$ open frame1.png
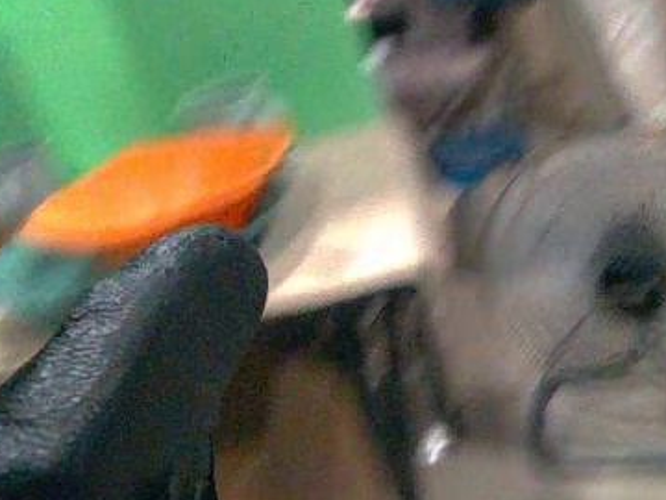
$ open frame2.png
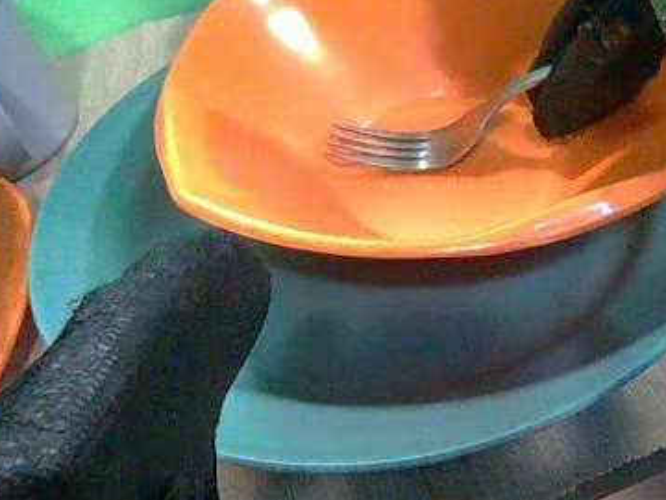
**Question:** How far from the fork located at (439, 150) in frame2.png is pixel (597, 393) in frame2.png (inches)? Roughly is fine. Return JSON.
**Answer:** {"value_in": 5}

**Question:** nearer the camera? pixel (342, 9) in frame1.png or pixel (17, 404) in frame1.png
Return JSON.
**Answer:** {"value": "pixel (17, 404) in frame1.png"}

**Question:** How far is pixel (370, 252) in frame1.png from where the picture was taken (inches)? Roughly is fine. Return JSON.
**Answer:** {"value_in": 20}

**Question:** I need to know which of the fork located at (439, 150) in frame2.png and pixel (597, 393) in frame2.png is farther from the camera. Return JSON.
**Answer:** {"value": "fork located at (439, 150) in frame2.png"}

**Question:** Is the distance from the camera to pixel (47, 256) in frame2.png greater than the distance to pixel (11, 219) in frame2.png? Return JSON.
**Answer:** {"value": false}

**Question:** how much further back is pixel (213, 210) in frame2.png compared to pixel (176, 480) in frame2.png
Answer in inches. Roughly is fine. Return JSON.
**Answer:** {"value_in": 5}

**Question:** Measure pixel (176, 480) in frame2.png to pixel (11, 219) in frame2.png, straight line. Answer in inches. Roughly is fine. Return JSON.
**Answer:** {"value_in": 10}

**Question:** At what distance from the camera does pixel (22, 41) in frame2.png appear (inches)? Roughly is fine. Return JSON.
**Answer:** {"value_in": 13}

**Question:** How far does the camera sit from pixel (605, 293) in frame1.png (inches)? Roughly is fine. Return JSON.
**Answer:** {"value_in": 39}

